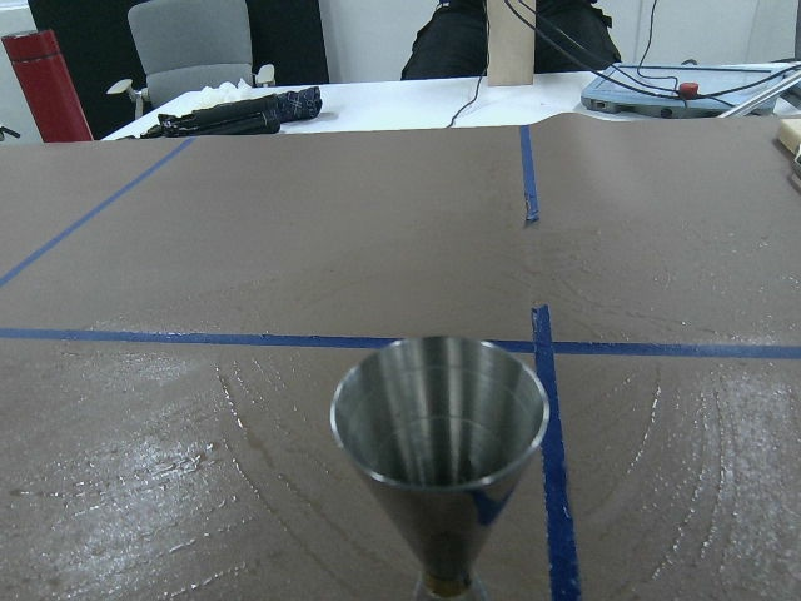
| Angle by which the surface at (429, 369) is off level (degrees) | 65 |
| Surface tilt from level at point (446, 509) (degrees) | 77 |
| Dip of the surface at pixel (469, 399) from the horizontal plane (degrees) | 65 |
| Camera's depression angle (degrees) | 33 |
